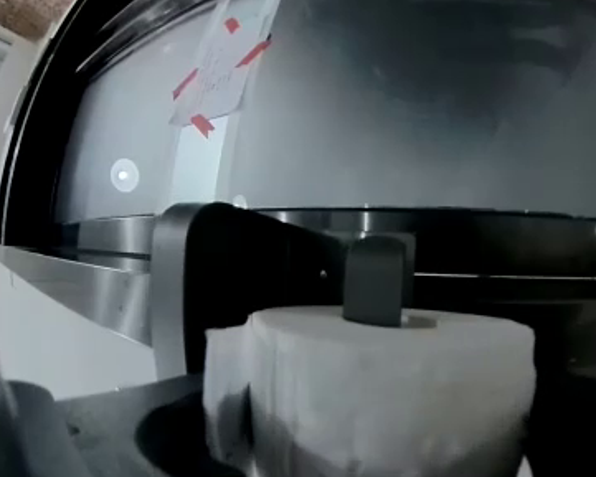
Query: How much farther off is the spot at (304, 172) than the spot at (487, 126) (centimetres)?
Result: roughly 14.4cm
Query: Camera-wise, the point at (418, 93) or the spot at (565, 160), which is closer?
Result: the spot at (565, 160)
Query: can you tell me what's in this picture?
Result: a dark gripper is at a white paper roll in front of a shiny glassy surface that has a note stuck on it with red tape.
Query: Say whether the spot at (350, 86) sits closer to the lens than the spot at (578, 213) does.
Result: no
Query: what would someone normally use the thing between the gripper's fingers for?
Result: it's normally used for wiping or cleaning up.
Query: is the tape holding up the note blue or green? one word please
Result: red
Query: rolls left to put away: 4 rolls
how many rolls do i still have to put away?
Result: you still have 4 rolls to put away.
